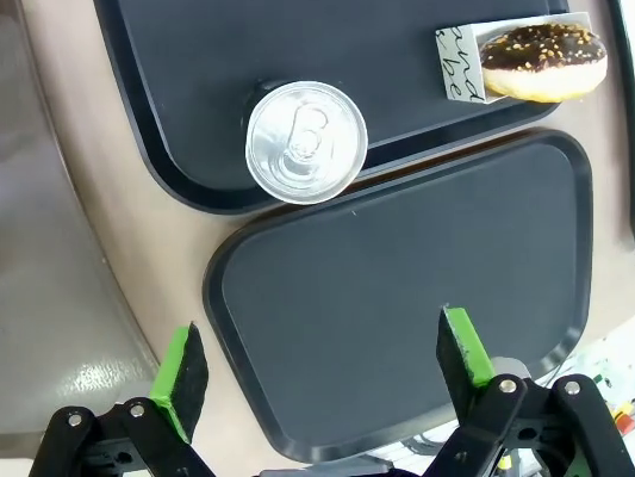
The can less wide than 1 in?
No.
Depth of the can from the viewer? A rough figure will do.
7 in.
